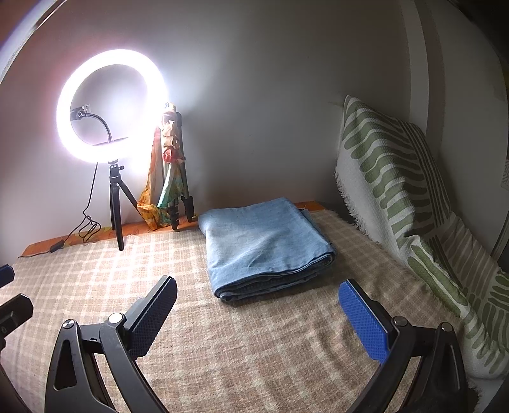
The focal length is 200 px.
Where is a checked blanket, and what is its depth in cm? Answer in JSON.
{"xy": [254, 359], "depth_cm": 21.5}
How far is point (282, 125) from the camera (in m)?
0.542
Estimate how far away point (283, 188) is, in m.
0.649
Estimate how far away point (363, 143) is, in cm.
51.8
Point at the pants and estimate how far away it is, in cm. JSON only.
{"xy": [264, 245], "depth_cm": 37.6}
